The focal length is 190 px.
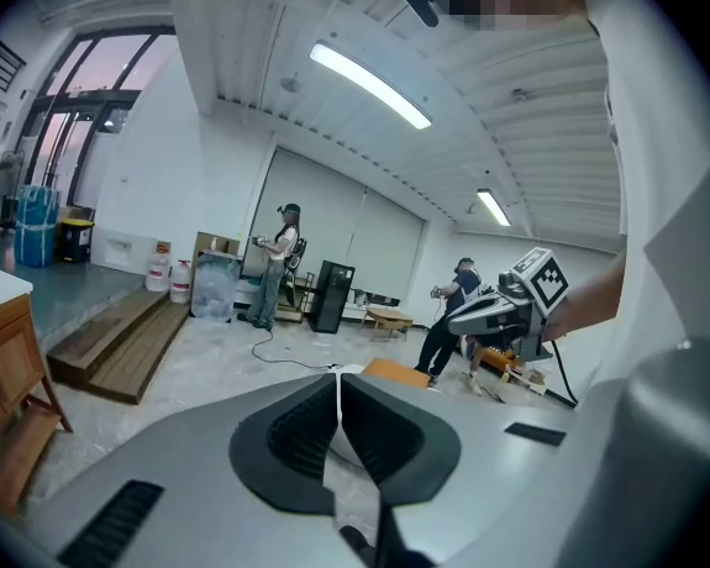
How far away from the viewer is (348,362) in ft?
6.857

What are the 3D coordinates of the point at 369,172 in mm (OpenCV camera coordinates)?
(290, -1991, 3044)

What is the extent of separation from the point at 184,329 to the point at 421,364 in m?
2.677

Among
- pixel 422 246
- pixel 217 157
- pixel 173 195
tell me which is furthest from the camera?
pixel 422 246

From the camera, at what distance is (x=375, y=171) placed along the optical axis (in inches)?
121.81

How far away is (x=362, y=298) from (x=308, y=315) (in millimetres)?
1107

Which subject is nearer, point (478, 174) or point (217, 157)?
point (217, 157)

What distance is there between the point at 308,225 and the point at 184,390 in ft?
8.730

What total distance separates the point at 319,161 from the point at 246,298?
7.916 ft

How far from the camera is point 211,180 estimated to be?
1.886 metres

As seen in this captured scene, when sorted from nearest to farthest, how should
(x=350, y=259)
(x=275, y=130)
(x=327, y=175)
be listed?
(x=275, y=130)
(x=327, y=175)
(x=350, y=259)

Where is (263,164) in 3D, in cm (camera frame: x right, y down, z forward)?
(-126.3, -170.4, 219.1)

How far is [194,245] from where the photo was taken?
6.381 ft

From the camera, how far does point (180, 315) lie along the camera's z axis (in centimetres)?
148.3

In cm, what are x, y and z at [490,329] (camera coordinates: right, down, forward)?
(21.0, 6.9, 25.3)

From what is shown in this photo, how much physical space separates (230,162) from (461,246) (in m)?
5.100

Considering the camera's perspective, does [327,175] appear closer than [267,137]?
No

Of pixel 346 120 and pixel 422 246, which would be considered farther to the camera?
pixel 422 246

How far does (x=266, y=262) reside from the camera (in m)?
2.683

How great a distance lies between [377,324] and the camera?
3.043 metres

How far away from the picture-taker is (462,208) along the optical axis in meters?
3.586

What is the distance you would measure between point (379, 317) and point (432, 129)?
2703 millimetres

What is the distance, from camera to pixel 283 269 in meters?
2.070
